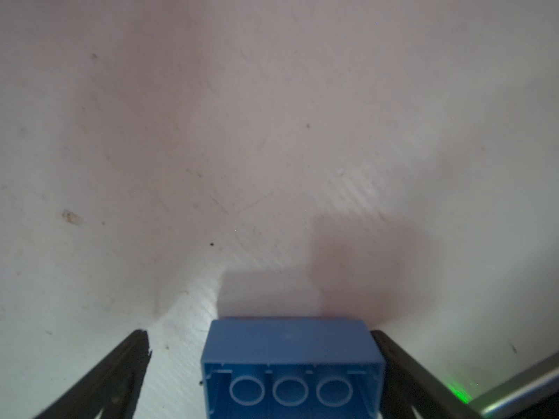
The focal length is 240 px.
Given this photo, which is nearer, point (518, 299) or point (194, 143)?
point (194, 143)

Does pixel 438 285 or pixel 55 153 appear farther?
pixel 438 285

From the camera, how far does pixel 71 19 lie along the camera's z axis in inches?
2.77

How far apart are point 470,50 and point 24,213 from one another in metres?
0.172

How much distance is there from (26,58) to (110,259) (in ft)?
0.242

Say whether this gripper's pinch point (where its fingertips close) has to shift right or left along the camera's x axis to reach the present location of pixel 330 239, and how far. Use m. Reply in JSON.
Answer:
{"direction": "right", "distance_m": 0.031}

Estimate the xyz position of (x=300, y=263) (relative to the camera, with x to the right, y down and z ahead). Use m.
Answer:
(0.008, 0.021, 0.097)

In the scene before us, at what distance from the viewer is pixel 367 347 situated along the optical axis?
0.290 feet

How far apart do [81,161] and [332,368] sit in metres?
0.116

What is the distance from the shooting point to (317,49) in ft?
0.258

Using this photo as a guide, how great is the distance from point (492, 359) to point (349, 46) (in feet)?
0.455

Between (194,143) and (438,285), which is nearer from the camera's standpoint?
(194,143)

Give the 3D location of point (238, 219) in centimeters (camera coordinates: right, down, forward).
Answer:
(-1.7, 0.4, 9.2)

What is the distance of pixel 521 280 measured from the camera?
0.349 ft

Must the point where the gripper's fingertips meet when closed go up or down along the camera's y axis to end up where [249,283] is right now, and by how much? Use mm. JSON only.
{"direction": "up", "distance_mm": 21}

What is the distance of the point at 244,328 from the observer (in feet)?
0.310

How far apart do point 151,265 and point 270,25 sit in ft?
0.313

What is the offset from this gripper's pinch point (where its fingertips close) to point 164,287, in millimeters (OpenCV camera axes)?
(-39, -18, 4)

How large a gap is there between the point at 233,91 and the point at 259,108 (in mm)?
10

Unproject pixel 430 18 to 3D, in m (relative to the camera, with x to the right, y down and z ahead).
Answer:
(0.047, -0.056, 0.079)

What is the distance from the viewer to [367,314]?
0.342 ft

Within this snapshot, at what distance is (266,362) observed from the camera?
80 millimetres

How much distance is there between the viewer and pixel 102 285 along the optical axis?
0.096 meters

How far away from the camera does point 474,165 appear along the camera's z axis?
0.304 ft

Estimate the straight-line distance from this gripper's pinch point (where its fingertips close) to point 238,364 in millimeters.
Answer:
14
